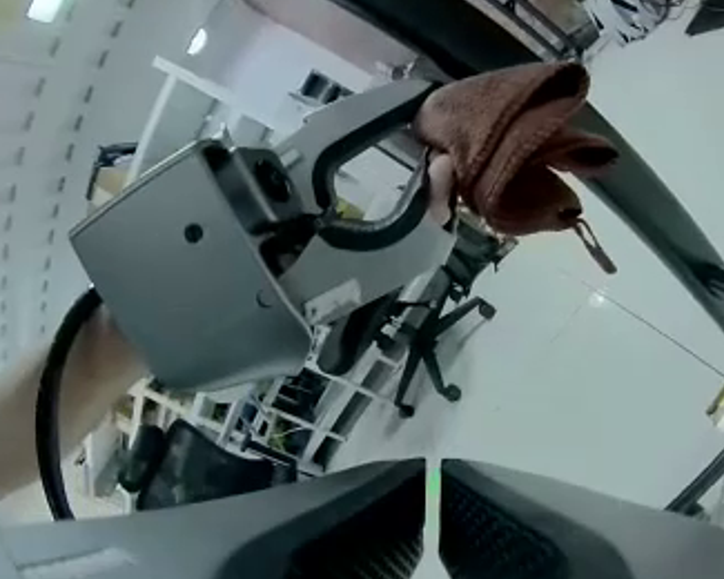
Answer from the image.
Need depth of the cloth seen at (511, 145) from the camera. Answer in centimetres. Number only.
10.1
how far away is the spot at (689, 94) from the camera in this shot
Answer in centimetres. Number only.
66.3
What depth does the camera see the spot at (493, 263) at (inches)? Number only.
56.2
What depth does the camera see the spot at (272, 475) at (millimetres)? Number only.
1325
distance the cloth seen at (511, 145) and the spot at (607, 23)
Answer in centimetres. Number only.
199.0
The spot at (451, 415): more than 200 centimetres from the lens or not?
no
